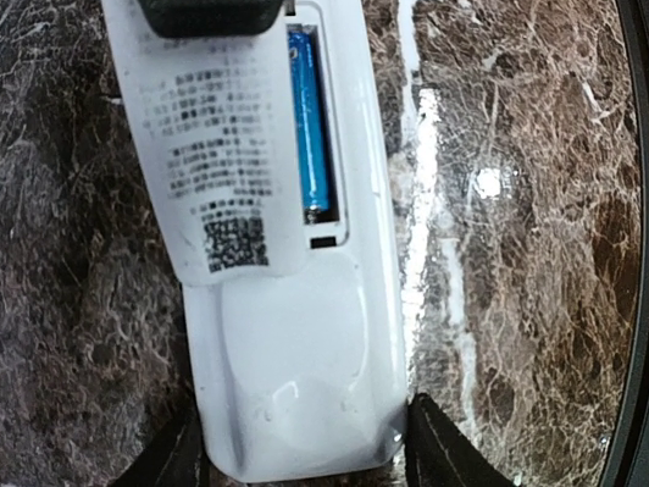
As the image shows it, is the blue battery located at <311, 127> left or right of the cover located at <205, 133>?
right
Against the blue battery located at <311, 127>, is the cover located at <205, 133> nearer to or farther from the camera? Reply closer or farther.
closer
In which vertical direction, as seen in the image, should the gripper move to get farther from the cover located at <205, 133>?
down
